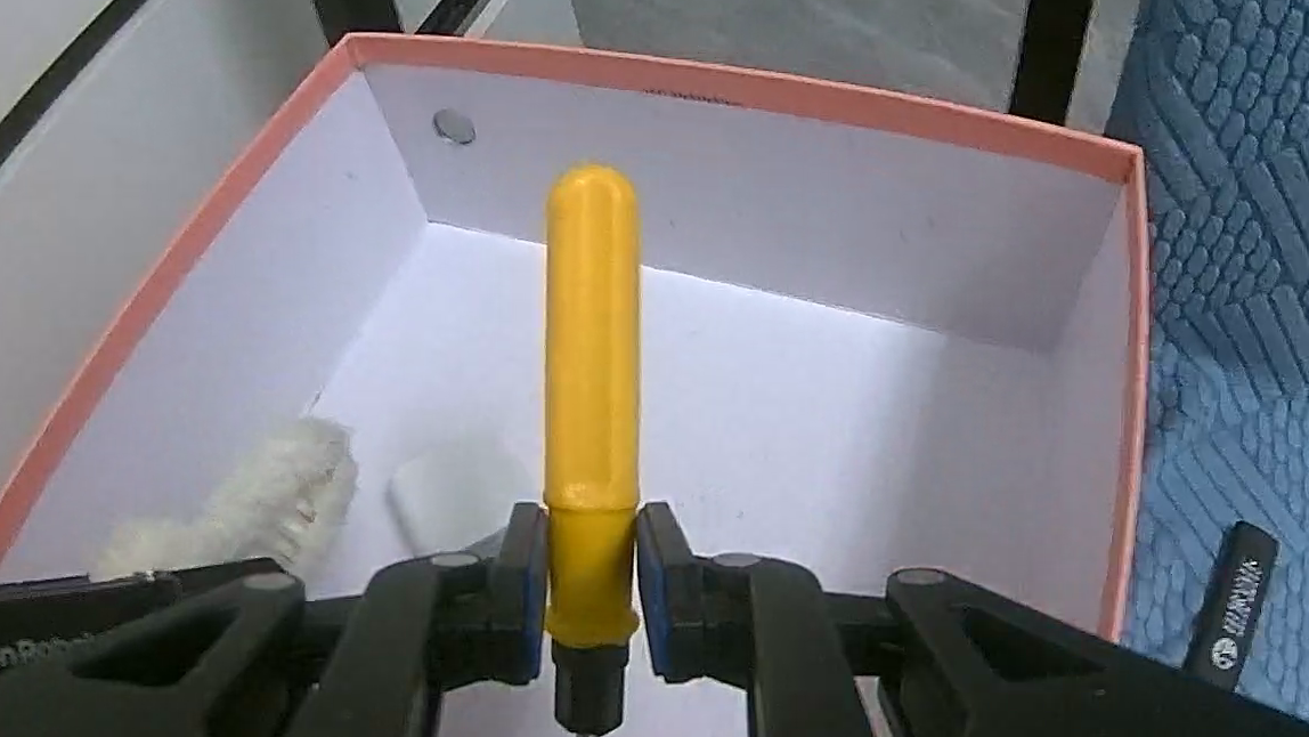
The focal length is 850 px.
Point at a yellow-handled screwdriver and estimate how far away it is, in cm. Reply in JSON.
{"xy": [594, 391], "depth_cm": 13.0}
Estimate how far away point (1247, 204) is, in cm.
22.5
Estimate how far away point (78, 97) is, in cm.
40.4
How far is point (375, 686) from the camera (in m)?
0.067
